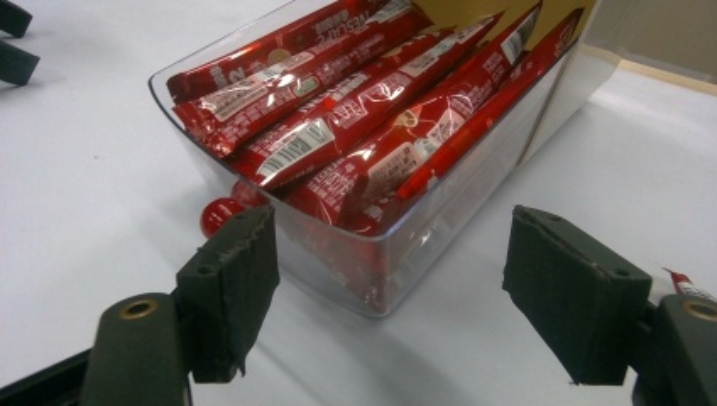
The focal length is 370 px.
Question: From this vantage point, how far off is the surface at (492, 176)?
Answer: 16.3 cm

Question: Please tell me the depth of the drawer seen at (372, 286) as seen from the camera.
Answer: 12.0 cm

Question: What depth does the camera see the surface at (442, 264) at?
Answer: 16.4 cm

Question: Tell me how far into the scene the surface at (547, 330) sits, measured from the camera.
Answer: 8.0 cm

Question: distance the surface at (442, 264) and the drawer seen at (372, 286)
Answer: 5.5 cm

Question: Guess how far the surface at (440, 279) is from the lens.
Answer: 15.9 cm

